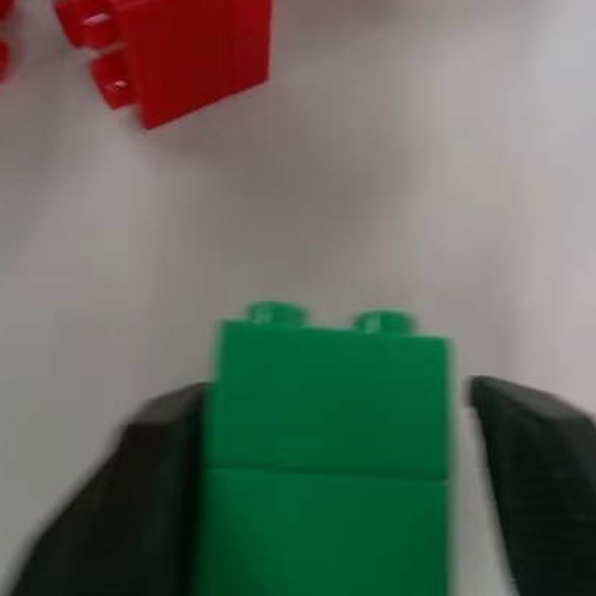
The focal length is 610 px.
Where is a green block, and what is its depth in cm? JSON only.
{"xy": [306, 551], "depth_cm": 8.0}
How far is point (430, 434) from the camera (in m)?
0.085
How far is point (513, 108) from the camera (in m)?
0.136
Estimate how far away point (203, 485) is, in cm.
8.1
